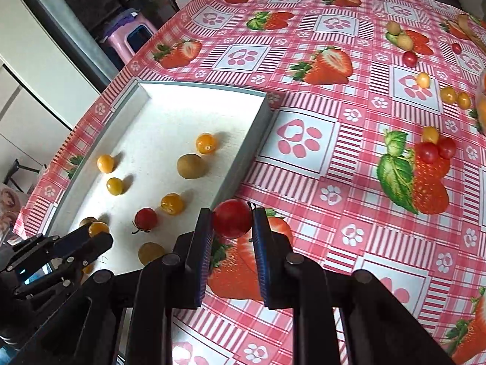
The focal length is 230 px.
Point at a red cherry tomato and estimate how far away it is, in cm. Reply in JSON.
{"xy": [232, 217], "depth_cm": 11.2}
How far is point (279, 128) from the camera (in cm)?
23.6
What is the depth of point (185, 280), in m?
0.067
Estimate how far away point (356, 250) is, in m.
0.154
